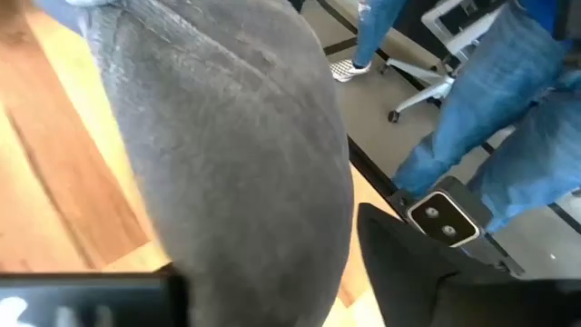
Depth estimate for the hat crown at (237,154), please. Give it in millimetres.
about 80 mm

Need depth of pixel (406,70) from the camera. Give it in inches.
about 71.4 in

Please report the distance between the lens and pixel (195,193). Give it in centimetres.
about 7.4 cm

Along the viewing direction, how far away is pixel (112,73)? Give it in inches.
about 3.0 in

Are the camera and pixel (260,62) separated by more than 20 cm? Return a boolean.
false

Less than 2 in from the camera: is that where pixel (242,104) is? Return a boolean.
false

